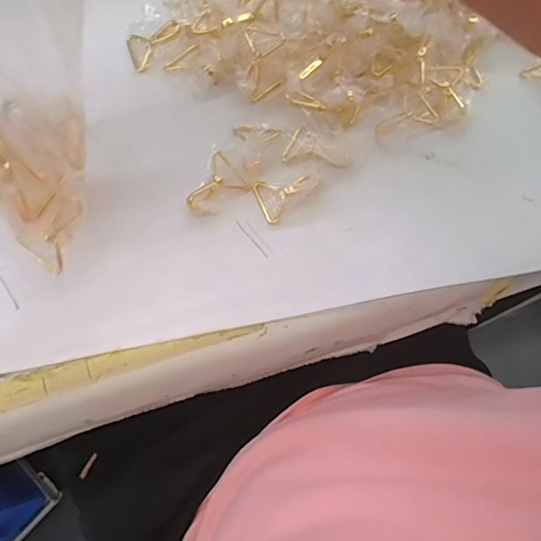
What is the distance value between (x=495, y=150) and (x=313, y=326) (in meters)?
0.25

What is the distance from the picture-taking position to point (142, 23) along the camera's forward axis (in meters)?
0.53

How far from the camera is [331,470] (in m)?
0.32

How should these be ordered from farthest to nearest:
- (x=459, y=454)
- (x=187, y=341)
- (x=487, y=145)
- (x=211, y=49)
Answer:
1. (x=211, y=49)
2. (x=487, y=145)
3. (x=187, y=341)
4. (x=459, y=454)

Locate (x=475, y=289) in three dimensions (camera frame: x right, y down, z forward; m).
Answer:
(0.188, 0.018, 0.436)

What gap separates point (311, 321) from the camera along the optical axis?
421 mm

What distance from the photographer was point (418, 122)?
47.2 cm

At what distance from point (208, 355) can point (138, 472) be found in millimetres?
278

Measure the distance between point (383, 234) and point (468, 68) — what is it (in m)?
0.19

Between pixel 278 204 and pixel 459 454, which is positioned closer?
pixel 459 454

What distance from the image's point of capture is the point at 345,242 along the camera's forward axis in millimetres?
458

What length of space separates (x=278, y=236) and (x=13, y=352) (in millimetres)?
257

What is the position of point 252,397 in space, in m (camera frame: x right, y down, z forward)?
(-0.024, 0.170, 0.635)

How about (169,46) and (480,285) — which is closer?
(480,285)

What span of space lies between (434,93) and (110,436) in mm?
544

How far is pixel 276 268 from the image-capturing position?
439mm

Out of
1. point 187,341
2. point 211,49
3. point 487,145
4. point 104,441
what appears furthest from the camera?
point 104,441

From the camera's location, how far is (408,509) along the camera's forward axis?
25.7 centimetres

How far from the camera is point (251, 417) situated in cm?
63.5

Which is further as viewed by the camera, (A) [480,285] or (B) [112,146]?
(B) [112,146]

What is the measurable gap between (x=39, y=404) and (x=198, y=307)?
0.513ft

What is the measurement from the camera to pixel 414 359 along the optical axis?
61.2cm

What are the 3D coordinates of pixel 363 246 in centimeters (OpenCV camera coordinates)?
(9.1, -2.4, 46.1)
